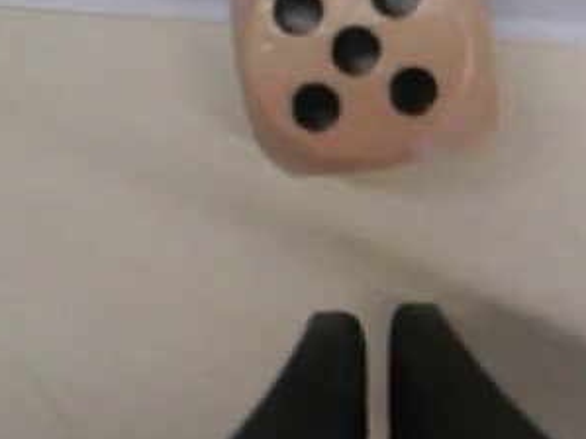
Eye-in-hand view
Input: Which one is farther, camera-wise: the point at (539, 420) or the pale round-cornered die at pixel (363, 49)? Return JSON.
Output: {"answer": "point at (539, 420)"}
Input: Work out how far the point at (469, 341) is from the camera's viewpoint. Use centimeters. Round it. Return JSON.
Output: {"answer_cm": 14}
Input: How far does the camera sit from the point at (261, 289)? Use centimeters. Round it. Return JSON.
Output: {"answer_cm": 15}
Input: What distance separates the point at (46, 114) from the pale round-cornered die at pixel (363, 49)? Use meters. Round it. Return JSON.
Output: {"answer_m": 0.06}
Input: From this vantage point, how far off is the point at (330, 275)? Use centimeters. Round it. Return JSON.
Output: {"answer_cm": 14}
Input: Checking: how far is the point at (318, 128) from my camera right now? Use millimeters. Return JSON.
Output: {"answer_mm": 112}
